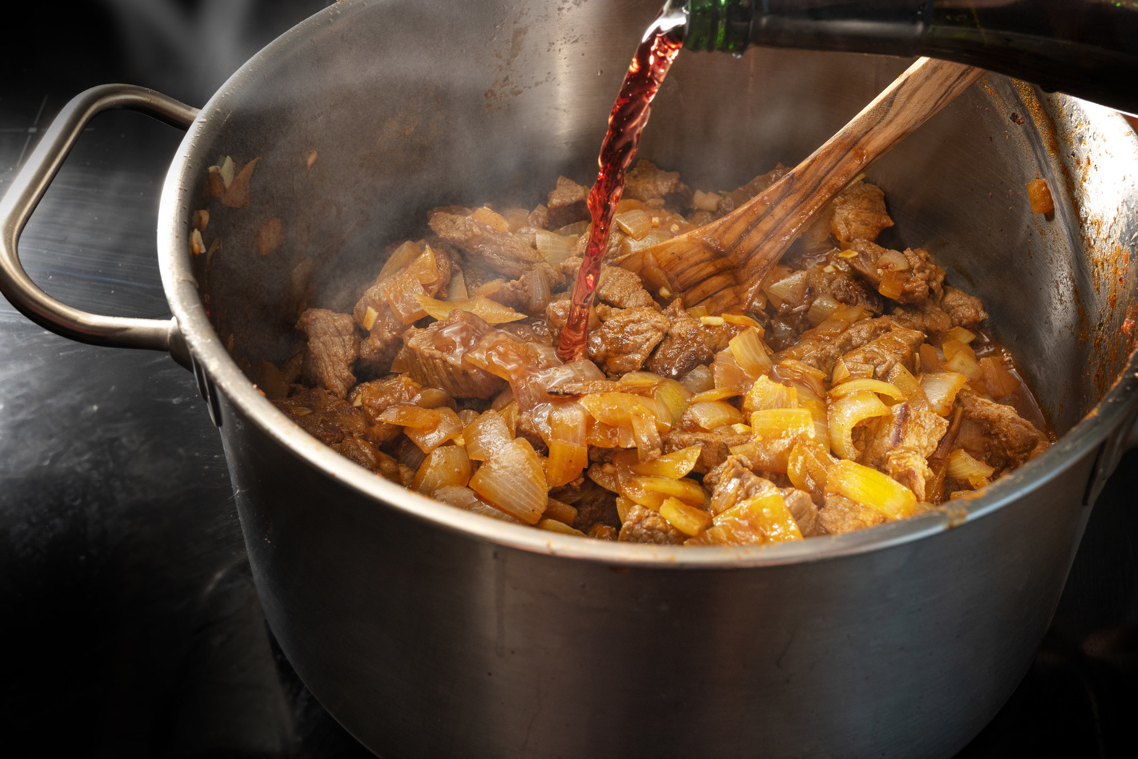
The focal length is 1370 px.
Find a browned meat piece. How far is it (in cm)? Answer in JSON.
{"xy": [490, 245], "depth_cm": 39.3}
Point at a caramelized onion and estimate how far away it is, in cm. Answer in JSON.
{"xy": [513, 480], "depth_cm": 30.7}
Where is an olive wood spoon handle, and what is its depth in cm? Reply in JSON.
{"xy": [794, 195], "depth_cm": 36.5}
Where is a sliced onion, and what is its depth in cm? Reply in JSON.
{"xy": [469, 305], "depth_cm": 37.7}
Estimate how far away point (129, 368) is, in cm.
37.6
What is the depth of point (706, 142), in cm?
41.7
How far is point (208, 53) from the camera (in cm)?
46.4
